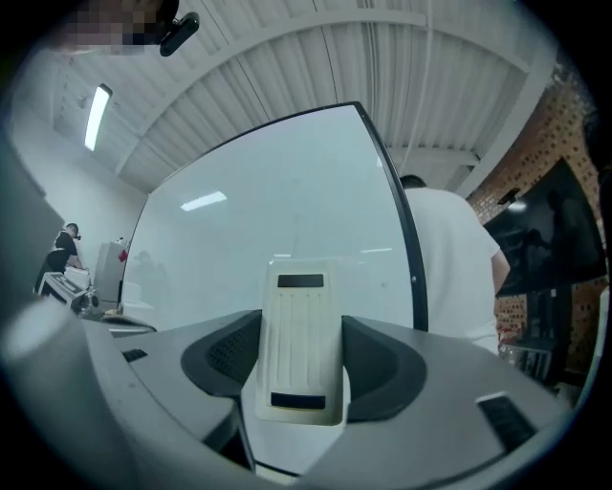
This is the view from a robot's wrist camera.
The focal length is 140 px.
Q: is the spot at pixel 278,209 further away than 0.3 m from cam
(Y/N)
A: N
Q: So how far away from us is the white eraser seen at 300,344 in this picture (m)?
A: Approximately 0.08 m.
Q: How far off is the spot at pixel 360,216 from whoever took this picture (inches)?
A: 8 in or so.
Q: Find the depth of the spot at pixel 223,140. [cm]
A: That's 129 cm.
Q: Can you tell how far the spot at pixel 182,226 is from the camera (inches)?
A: Roughly 12 in from the viewpoint.
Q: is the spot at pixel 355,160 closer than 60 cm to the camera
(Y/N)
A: Y
